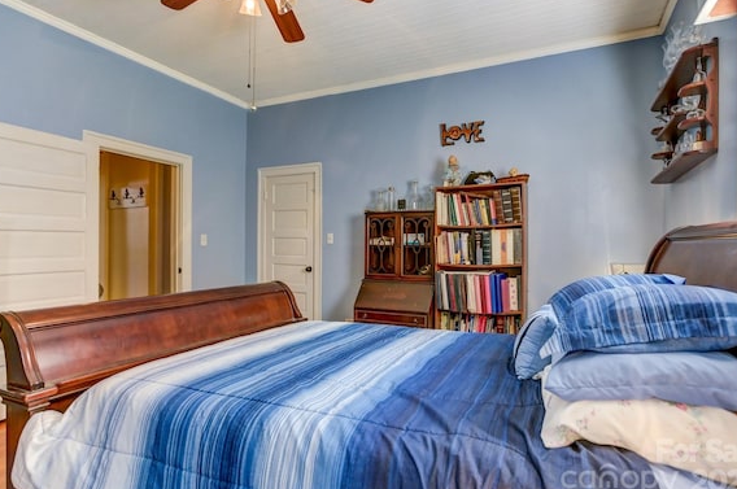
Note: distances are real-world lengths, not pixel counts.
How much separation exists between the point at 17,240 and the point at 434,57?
11.3 ft

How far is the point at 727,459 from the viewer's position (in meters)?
0.75

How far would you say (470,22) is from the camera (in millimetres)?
2940

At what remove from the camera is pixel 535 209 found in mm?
3359

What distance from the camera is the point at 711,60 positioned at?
1.83 meters

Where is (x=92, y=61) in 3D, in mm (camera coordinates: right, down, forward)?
(-2201, -1464, 3204)

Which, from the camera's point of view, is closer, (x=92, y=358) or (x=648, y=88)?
(x=92, y=358)

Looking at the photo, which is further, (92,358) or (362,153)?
(362,153)

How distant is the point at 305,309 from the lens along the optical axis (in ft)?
14.3

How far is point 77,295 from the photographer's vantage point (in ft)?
9.97

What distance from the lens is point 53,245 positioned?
2.91 m

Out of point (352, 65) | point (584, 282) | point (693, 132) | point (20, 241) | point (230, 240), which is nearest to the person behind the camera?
point (584, 282)

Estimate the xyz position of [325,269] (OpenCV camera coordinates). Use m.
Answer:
(-0.46, 0.26, 4.25)

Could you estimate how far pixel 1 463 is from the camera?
217 centimetres

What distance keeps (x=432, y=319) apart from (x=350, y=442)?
8.29 ft

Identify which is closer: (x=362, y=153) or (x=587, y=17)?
(x=587, y=17)

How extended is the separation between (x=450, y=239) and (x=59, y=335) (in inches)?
106

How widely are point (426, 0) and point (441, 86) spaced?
1.07m

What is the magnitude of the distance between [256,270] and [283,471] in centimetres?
385

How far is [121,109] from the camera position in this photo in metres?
3.42

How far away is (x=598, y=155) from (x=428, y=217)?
1441mm

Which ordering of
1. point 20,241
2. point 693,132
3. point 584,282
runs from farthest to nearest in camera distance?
1. point 20,241
2. point 693,132
3. point 584,282

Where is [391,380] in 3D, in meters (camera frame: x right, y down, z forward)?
(0.07, 0.42, 1.24)
